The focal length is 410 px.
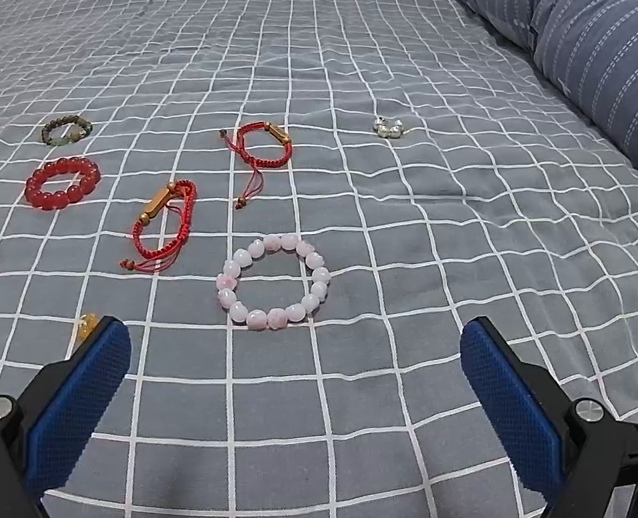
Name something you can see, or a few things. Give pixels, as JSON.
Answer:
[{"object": "pale pink bead bracelet", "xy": [273, 280]}]

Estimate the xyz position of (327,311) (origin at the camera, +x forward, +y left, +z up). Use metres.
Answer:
(0.250, -0.005, -0.032)

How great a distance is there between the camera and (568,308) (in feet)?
0.841

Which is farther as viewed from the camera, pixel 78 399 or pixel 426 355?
pixel 426 355

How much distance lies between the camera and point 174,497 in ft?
0.535

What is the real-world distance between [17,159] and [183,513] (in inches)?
14.51

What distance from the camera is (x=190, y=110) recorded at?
15.96 inches

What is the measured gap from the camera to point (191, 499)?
0.164 m

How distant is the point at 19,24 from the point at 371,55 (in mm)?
891

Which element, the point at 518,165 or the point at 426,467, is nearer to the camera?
the point at 426,467

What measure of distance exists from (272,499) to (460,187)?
280mm

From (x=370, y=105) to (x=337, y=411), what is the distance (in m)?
0.343

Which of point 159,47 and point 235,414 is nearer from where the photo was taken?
point 235,414

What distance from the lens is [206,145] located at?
0.355 metres

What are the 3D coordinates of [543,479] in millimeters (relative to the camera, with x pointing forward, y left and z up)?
(64, -44, -45)

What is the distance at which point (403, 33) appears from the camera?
26.22 inches

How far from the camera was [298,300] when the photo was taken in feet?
0.833

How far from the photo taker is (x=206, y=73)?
1.612 ft
